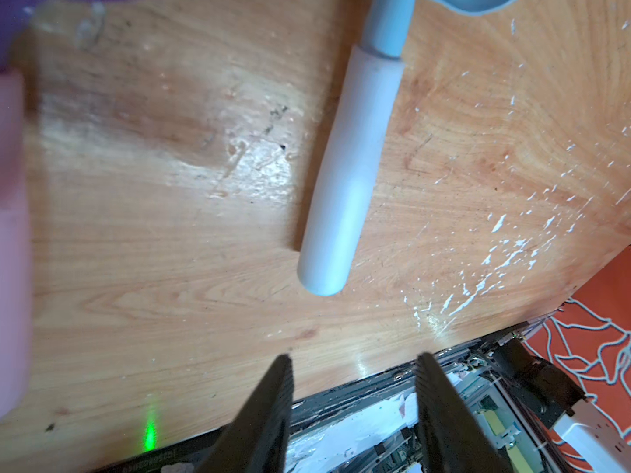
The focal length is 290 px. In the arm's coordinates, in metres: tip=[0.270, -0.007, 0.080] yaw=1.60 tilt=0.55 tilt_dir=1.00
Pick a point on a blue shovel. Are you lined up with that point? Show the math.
Blue shovel: at (349, 166)
Spot straight below the gripper: (288, 224)
Offset right in the image ~ 0.023 m
Offset up in the image ~ 0.036 m
Image right, in the arm's axes = (cos(yaw), sin(yaw)) = (cos(1.60), sin(1.60)) = (-0.029, 1.000)
Image up, in the arm's axes = (-sin(yaw), cos(yaw)) = (-1.000, -0.029)
Move = offset right * image right + offset up * image up = 0.023 * (-0.029, 1.000) + 0.036 * (-1.000, -0.029) = (-0.037, 0.022) m
New position = tip + move = (0.270, -0.007) + (-0.037, 0.022) = (0.233, 0.015) m
Length of the move = sqrt((-0.037)**2 + 0.022**2) = 0.043 m
Lined up (within 0.02 m)? 0.043 >= 0.02, so no
